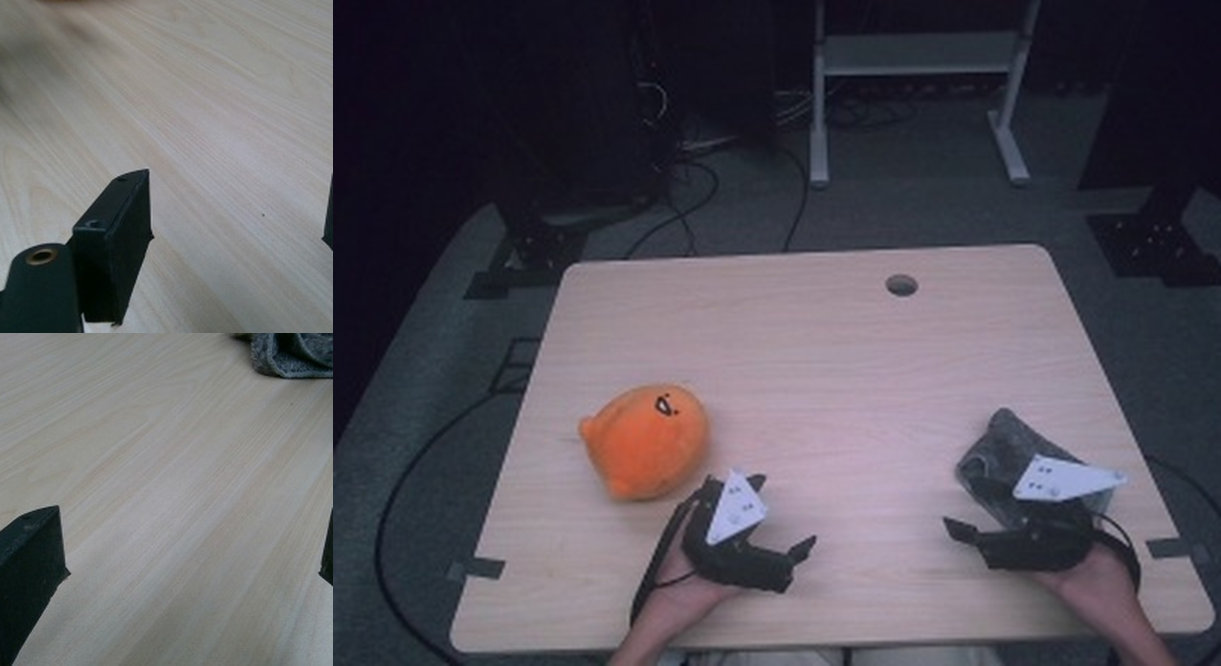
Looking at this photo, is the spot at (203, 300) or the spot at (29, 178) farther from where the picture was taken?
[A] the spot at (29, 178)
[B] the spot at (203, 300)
A
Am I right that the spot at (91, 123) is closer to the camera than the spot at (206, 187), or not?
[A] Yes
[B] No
B
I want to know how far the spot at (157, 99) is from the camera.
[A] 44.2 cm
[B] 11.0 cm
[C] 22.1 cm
C
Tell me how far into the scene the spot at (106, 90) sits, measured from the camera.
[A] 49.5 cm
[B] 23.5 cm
B
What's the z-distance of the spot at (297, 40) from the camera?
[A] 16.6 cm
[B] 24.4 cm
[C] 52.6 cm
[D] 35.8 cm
B
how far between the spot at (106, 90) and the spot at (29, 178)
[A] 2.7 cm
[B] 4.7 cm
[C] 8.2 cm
C
